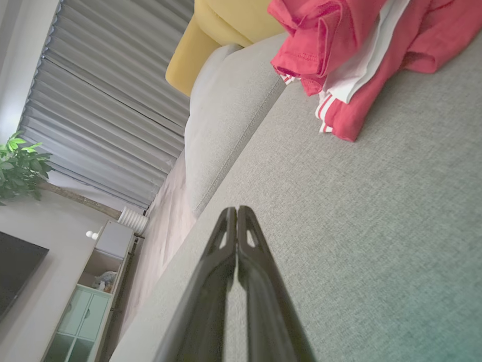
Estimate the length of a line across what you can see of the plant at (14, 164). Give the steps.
Physical size: about 70.1 cm
Edges: (9, 137), (20, 197)
Apparent size = sqrt((20 - 9)^2 + (197 - 137)^2) = 61 px
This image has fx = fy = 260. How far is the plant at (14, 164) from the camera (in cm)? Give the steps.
Distance from the camera = focal length * physical size / apparent size = 260 * 70.1 / 61 = 298.8 cm
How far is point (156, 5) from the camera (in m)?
2.978
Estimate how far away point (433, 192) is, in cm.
13.3
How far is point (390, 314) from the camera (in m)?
0.126
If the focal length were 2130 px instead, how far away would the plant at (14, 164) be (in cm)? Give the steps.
Distance from the camera = focal length * physical size / apparent size = 2130 * 70.1 / 61 = 2447.8 cm
